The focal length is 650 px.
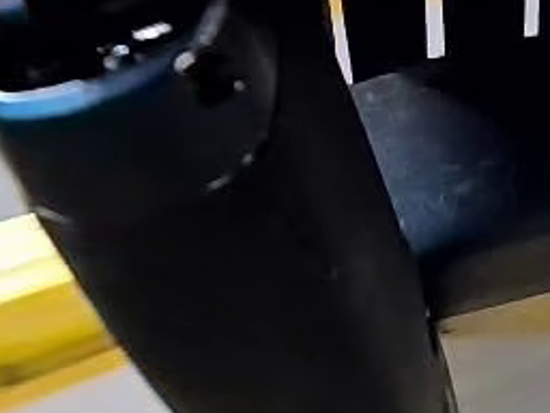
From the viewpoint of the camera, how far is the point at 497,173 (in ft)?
0.276

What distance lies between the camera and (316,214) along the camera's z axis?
0.064 meters

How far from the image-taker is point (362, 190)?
6.7cm

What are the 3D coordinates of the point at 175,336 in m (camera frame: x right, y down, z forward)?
(-0.010, 0.014, 0.073)

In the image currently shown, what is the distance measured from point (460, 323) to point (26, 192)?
0.052 m

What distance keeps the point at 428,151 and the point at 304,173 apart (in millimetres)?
31

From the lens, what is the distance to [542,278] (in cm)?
7.9

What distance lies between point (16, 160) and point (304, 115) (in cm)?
2.5

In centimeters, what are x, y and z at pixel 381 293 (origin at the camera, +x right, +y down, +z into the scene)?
(1.1, 0.9, 7.0)

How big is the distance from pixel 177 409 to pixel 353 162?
0.036m

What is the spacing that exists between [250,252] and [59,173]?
0.018m

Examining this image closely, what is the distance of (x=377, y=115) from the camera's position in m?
0.094

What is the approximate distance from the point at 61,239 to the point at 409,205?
0.041 metres

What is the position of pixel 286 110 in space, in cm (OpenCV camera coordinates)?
(0.1, -0.9, 6.1)

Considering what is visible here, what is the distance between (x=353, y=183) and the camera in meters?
0.067

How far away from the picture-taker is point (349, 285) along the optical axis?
6.7 cm

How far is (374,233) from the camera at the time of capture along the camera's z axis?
68mm

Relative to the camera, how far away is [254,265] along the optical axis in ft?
0.216
